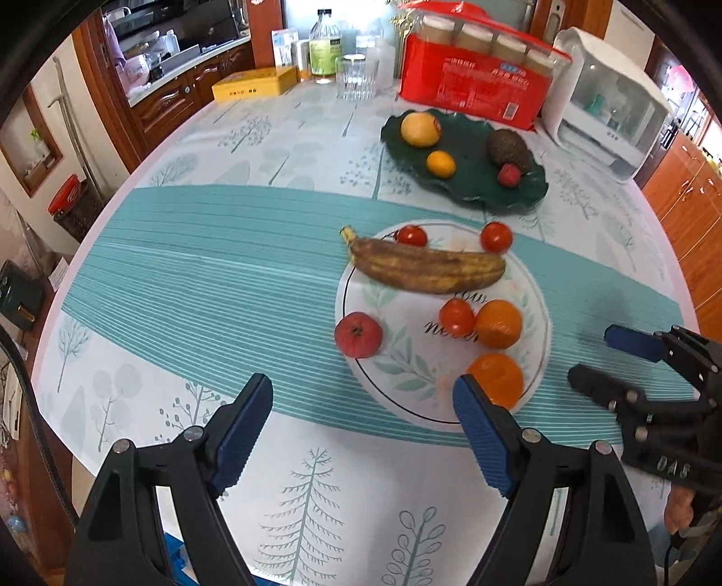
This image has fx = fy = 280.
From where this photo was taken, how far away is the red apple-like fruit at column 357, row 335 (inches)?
roughly 7.5 in
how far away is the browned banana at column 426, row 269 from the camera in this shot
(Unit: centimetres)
roughly 21.2 cm
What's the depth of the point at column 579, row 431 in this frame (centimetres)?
roughly 17.7 cm
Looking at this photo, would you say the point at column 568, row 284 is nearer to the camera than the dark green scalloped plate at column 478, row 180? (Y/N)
Y
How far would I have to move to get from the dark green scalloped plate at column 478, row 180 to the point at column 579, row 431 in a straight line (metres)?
roughly 0.310 m
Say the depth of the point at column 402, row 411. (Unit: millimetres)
roughly 192 mm
